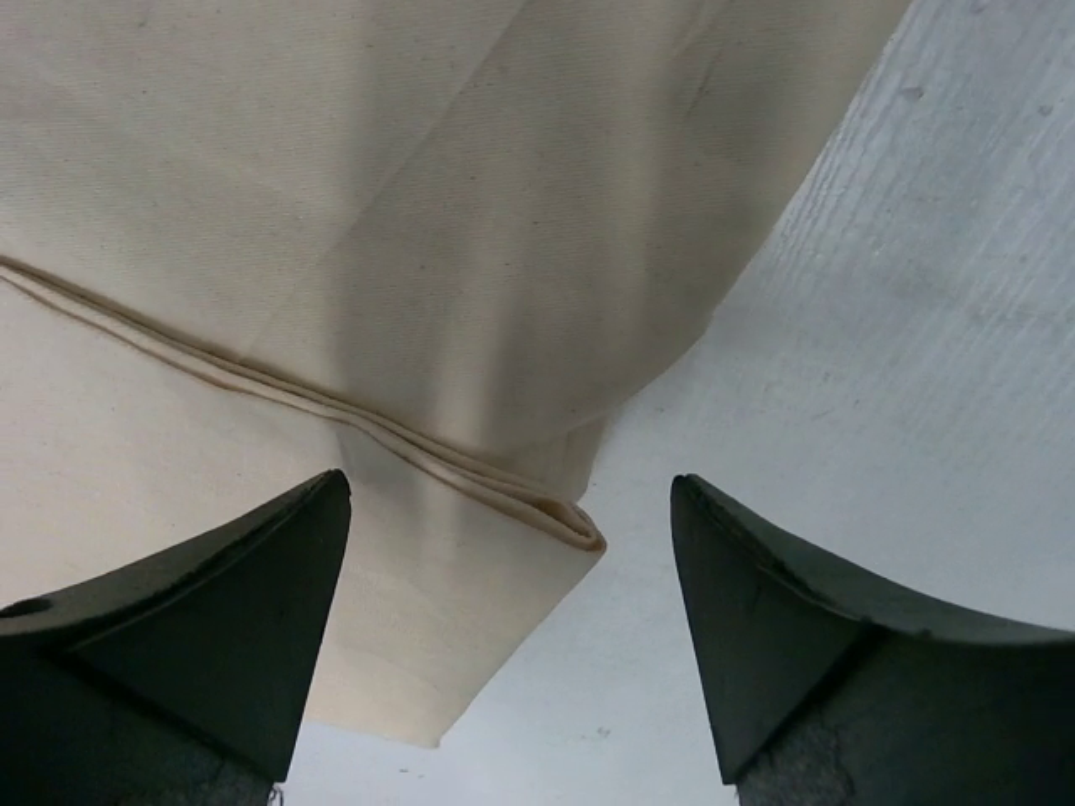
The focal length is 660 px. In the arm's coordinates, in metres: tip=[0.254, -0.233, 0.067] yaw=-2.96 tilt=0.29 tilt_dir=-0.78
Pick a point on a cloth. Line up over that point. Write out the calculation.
Cloth: at (387, 242)
Where the gripper would land: (540, 391)
Gap right in the image ≈ -0.040 m
Gap up in the image ≈ 0.038 m
Image right, in the arm's axes = (cos(yaw), sin(yaw)) = (cos(-2.96), sin(-2.96)) = (-0.984, -0.181)
Image up, in the arm's axes = (-sin(yaw), cos(yaw)) = (0.181, -0.984)
Move = gap right · image right + gap up · image up = -0.040 · (-0.984, -0.181) + 0.038 · (0.181, -0.984) = (0.046, -0.030) m
New position = tip + move = (0.254, -0.233) + (0.046, -0.030) = (0.300, -0.263) m
Distance to move = √(0.046² + (-0.030)²) = 0.055 m
Lined up already (within 0.02 m)? 0.055 ≥ 0.02, so no
